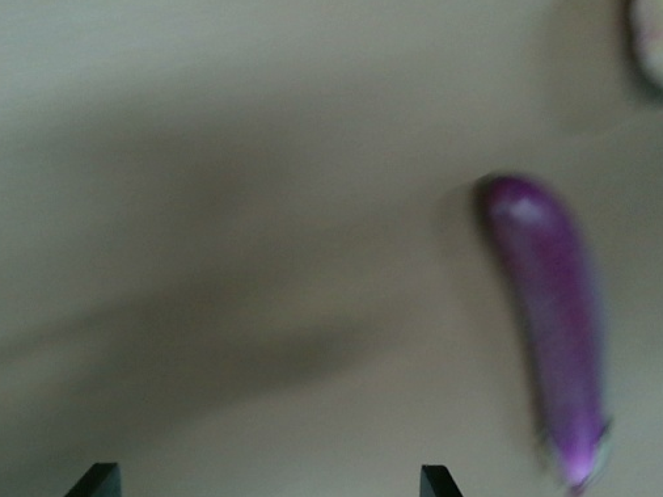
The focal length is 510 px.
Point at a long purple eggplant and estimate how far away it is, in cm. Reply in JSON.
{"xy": [531, 228], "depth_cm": 23.8}
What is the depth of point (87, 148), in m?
0.19
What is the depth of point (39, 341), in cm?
21.2
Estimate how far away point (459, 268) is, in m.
0.27
